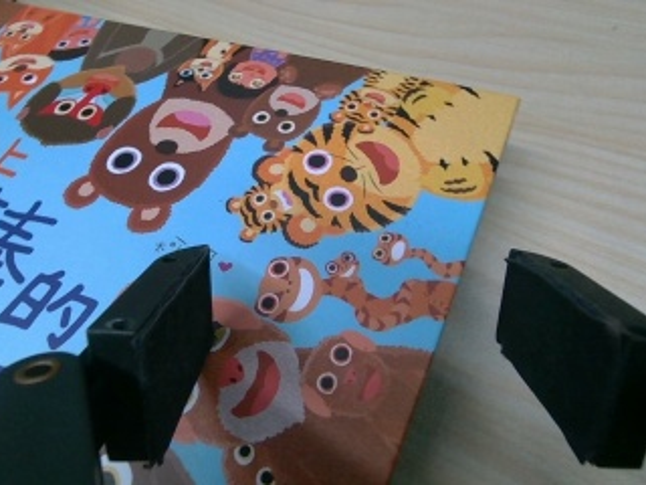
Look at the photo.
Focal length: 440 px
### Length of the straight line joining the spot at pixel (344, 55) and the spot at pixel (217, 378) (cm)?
Straight line: 16 cm.

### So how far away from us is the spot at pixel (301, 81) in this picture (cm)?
I'd estimate 15 cm.

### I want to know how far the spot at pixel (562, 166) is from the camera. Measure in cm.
Depth: 15 cm.

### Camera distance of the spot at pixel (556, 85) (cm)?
Depth: 17 cm.

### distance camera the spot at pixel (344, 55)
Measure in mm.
200 mm, roughly.

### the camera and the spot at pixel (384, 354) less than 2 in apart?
no

